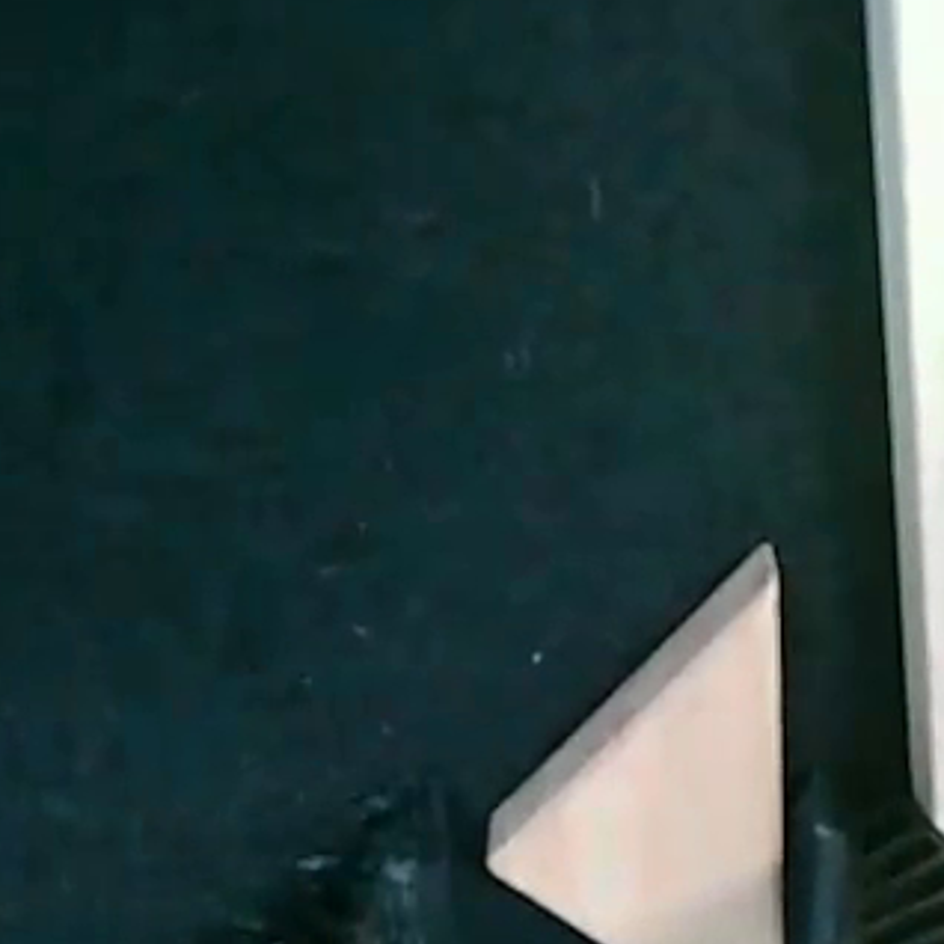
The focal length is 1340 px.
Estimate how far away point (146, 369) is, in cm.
10.0
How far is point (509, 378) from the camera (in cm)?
10.0
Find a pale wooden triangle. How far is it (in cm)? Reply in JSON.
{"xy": [639, 835], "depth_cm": 11.8}
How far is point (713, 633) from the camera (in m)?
0.11
